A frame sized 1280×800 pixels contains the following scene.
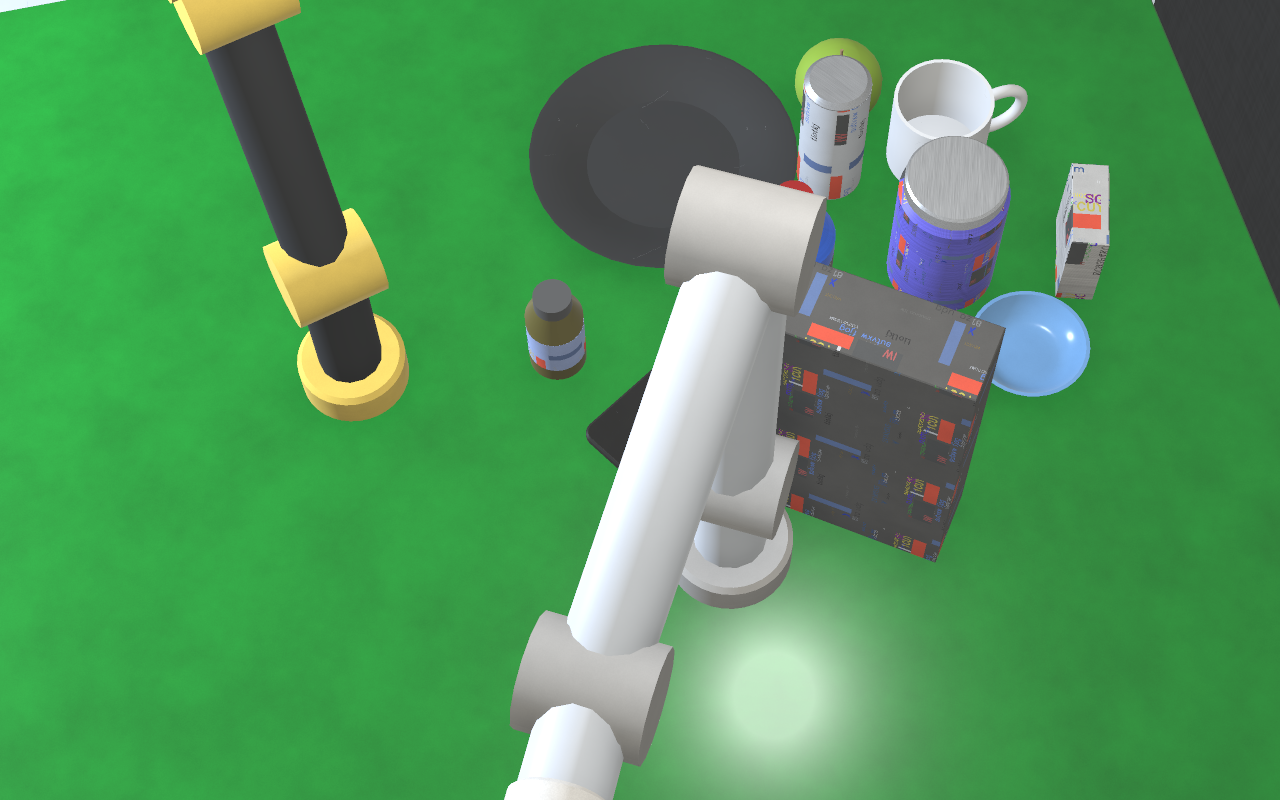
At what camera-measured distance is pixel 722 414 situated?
1.244 m

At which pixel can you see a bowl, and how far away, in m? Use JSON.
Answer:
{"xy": [1037, 343], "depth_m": 1.719}

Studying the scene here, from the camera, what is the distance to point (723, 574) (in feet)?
5.243

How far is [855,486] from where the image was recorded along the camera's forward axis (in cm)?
158.2

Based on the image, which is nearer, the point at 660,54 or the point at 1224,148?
the point at 660,54

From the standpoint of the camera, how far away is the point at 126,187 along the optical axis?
180.9 cm

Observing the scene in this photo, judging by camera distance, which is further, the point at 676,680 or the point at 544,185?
the point at 544,185

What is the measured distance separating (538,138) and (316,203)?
0.334 m

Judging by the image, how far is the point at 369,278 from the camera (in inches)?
61.31

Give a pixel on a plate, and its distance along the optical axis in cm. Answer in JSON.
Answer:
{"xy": [650, 142], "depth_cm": 181.5}

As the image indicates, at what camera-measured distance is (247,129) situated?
146.2 cm

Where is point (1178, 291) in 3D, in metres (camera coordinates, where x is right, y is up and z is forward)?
(0.433, 0.087, 1.743)

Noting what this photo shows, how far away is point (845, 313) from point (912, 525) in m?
0.229

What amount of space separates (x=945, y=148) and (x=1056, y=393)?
0.707 ft

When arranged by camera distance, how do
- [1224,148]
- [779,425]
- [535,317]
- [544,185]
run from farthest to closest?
1. [1224,148]
2. [544,185]
3. [535,317]
4. [779,425]

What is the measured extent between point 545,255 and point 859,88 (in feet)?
0.955

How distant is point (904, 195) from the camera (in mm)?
1650

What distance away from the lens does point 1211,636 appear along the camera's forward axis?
63.21 inches

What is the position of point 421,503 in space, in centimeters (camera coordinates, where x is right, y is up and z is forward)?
(-16.8, -8.0, 166.8)
